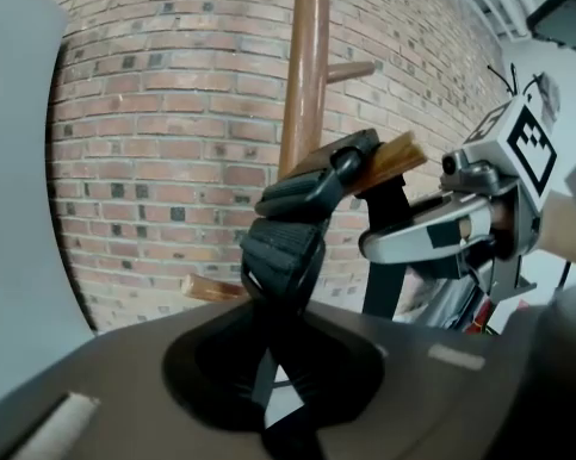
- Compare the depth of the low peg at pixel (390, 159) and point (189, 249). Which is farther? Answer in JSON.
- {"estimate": "point (189, 249)"}
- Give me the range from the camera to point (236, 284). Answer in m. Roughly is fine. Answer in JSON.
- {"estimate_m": 0.57}
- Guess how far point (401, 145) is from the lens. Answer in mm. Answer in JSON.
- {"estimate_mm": 72}
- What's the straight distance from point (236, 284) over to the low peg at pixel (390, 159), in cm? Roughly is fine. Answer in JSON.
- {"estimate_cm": 57}
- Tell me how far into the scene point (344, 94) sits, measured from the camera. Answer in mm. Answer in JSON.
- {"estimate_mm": 426}
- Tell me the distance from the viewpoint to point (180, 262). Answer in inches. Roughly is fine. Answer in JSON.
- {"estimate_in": 19}
